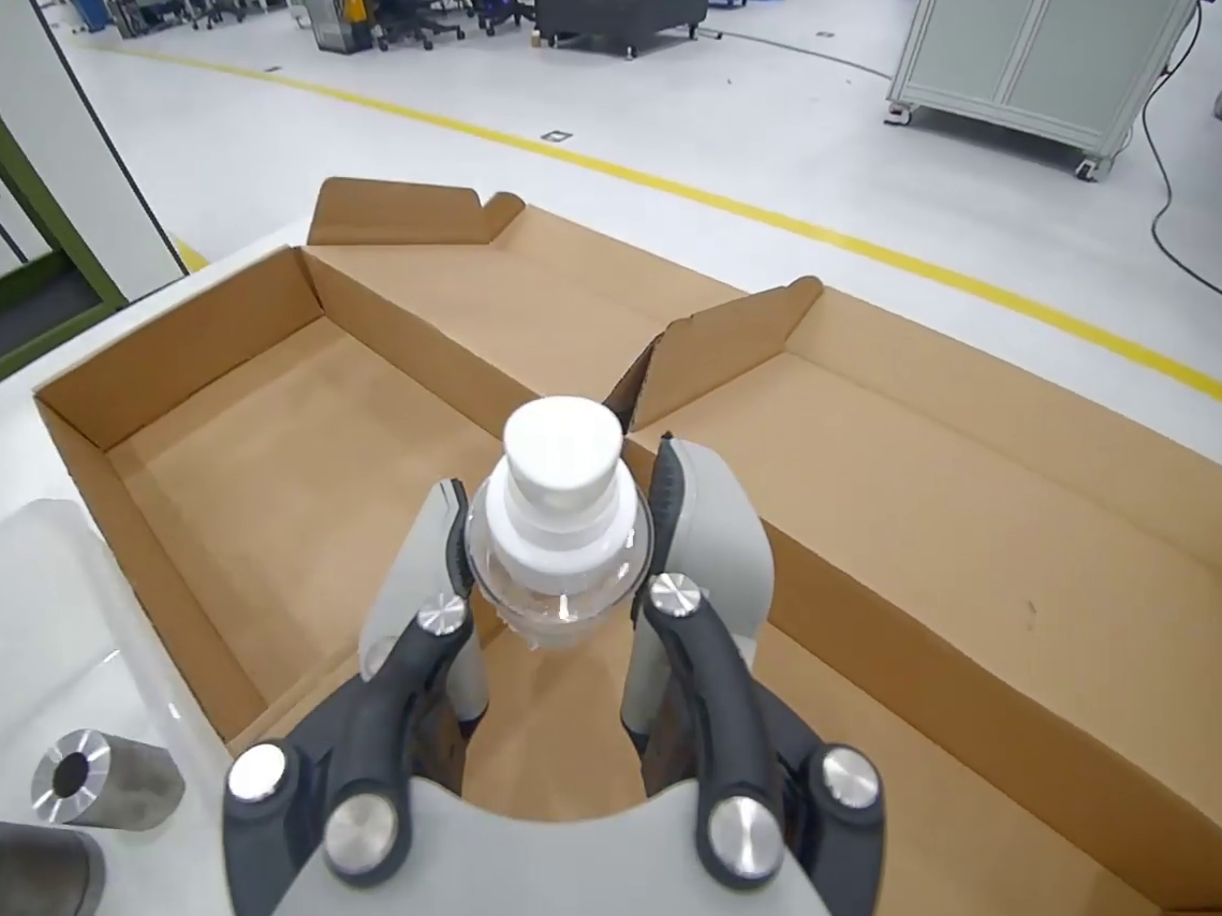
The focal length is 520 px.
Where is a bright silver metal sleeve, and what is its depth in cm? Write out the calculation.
Pixel: (107, 780)
Opposite edges: (103, 828), (113, 735)
Size in the image = sqrt((113 - 103)**2 + (828 - 735)**2) = 94 px
True size ~ 4.1 cm
Distance = focal length * true size / size in the image = 520 * 4.1 / 94 = 22.7 cm
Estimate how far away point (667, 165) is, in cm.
203.9
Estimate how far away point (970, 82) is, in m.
2.024
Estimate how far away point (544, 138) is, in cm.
226.9
